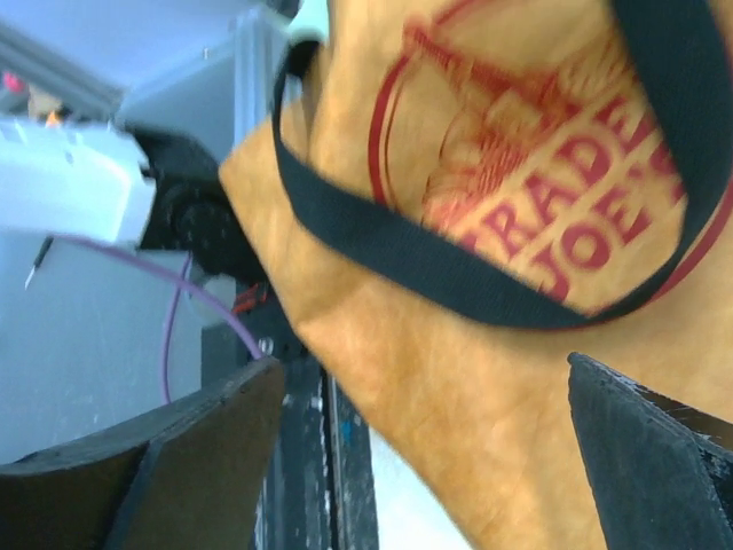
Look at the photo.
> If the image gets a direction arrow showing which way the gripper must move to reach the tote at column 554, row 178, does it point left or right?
Right
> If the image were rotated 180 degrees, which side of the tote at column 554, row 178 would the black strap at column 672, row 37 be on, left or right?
Left
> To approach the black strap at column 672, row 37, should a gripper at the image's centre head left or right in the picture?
Right
